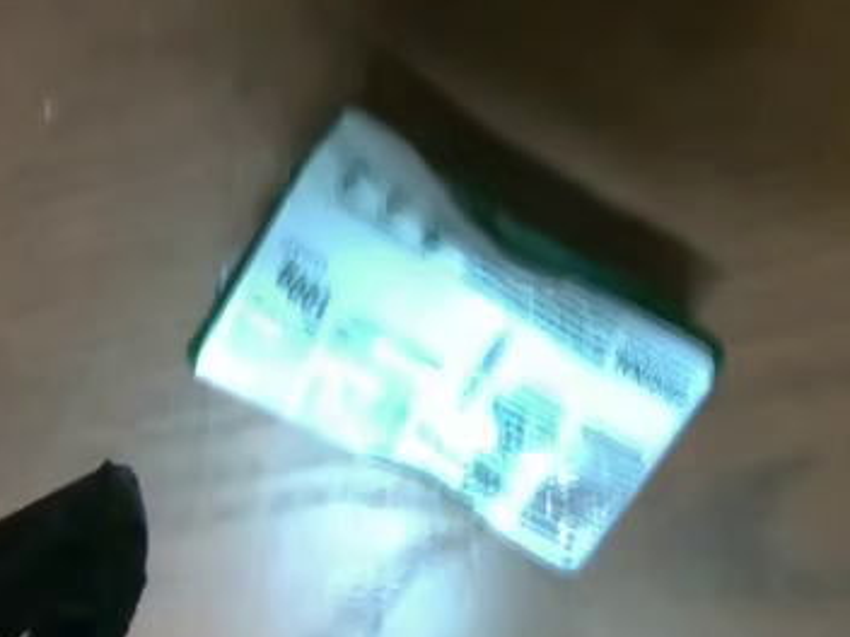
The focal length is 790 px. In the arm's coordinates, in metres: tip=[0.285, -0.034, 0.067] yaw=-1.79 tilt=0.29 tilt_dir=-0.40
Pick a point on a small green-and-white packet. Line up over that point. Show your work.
Small green-and-white packet: at (452, 377)
Where the gripper would land: (501, 401)
Gap right in the picture ≈ -0.008 m
Gap up in the picture ≈ 0.005 m
Picture right, in the arm's axes = (cos(yaw), sin(yaw)) = (cos(-1.79), sin(-1.79)) = (-0.217, -0.976)
Picture up, in the arm's axes = (-sin(yaw), cos(yaw)) = (0.976, -0.217)
Move = gap right · picture right + gap up · picture up = -0.008 · (-0.217, -0.976) + 0.005 · (0.976, -0.217) = (0.007, 0.007) m
Target = tip + move = (0.285, -0.034) + (0.007, 0.007) = (0.292, -0.027) m
Length of the move = √(0.007² + 0.007²) = 0.010 m
Lined up already (within 0.02 m)? 0.010 < 0.02, so yes
